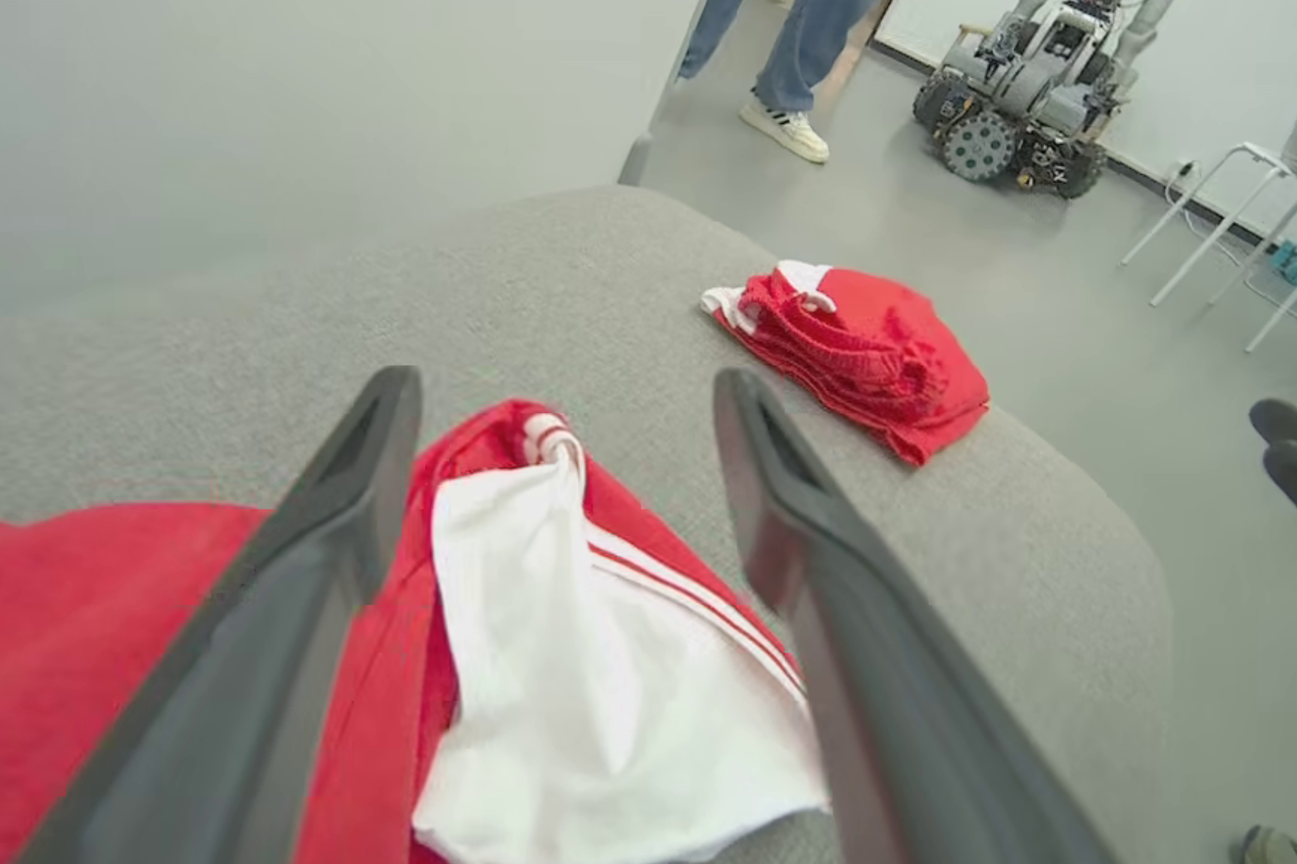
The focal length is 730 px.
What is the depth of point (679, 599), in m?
0.228
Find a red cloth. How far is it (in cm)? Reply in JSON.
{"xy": [867, 352], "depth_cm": 40.7}
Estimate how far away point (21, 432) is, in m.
0.264
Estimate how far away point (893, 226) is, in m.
2.025
